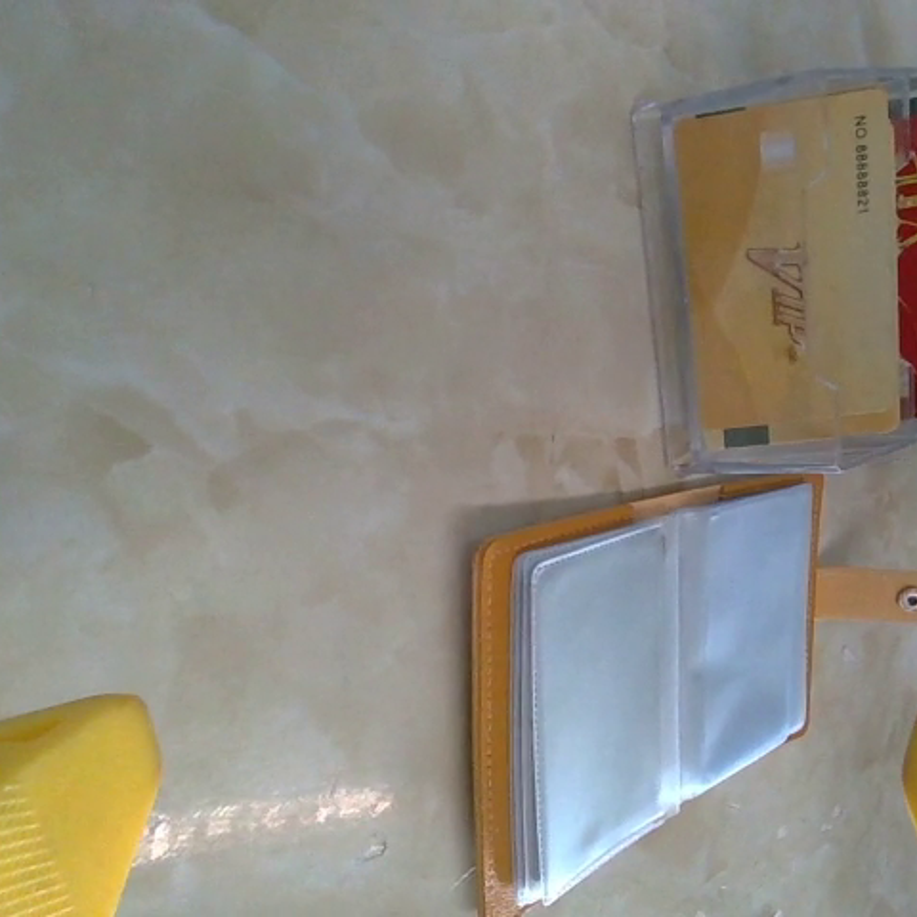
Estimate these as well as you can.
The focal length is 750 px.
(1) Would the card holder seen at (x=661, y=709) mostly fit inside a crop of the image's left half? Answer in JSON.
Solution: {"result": "no"}
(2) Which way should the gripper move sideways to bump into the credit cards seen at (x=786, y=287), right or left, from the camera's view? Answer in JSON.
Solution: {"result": "right"}
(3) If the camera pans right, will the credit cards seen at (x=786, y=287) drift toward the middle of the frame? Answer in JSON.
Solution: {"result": "yes"}
